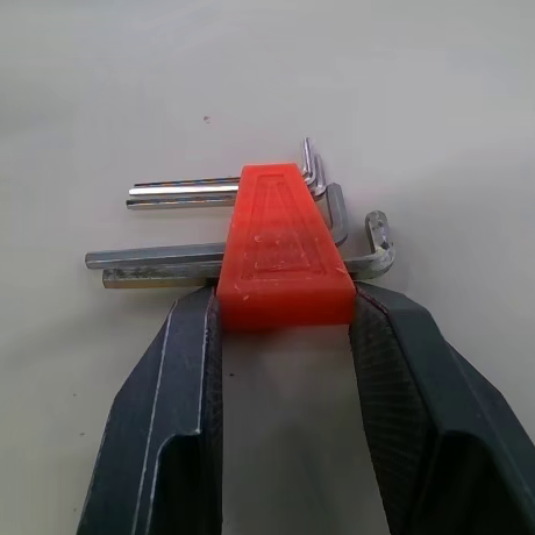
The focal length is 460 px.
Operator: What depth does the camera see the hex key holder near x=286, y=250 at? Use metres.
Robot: 0.098 m.
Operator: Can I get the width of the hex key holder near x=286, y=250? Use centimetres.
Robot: 2.3 cm.
